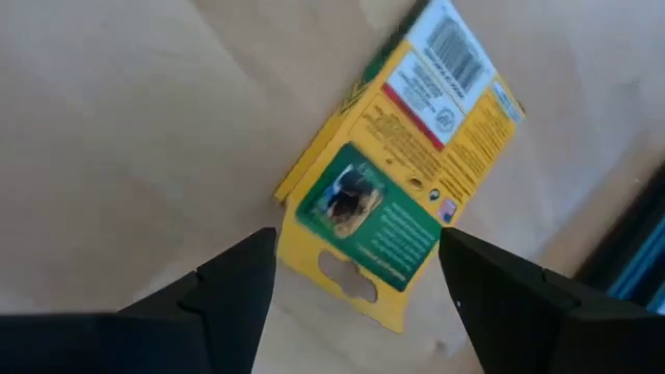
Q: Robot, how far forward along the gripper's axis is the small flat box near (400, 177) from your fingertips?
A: 2.8 centimeters
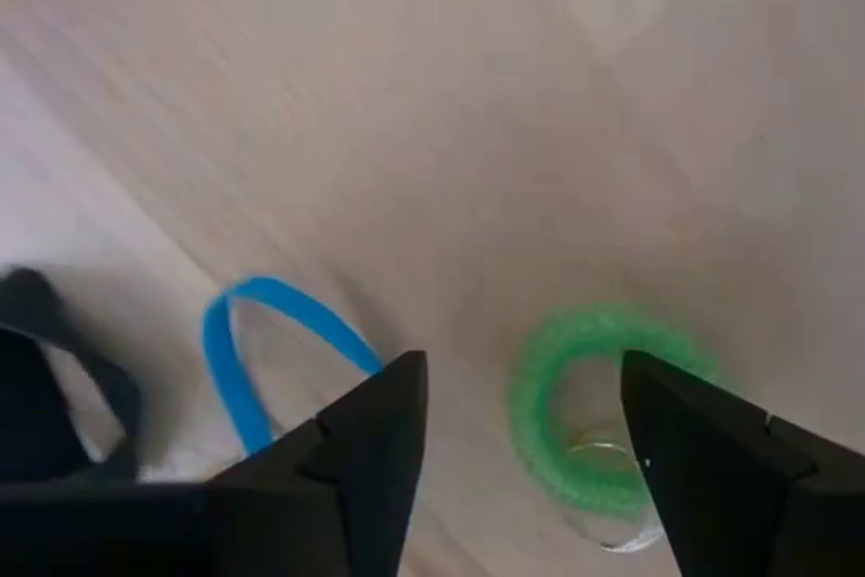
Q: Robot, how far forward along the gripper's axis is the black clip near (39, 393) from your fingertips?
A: 0.7 centimeters
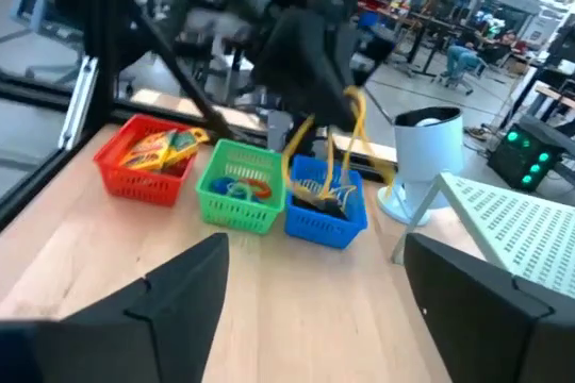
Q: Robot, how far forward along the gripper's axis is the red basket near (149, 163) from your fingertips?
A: 35.7 centimeters
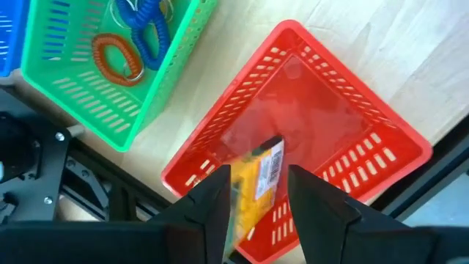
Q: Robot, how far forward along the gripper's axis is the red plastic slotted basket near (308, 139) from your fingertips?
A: 9.5 centimeters
